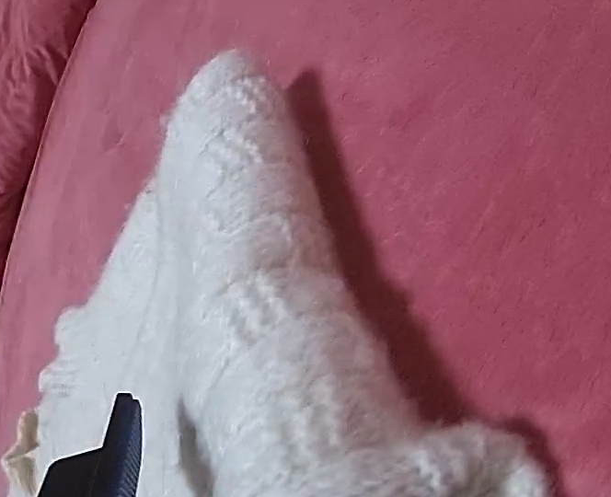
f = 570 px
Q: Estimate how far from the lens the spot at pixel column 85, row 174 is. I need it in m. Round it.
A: I'd estimate 0.47m.
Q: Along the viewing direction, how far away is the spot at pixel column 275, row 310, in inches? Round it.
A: The depth is 5in.
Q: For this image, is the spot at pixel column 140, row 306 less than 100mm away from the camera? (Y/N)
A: N
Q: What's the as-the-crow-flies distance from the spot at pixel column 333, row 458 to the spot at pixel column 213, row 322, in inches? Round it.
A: ~2in
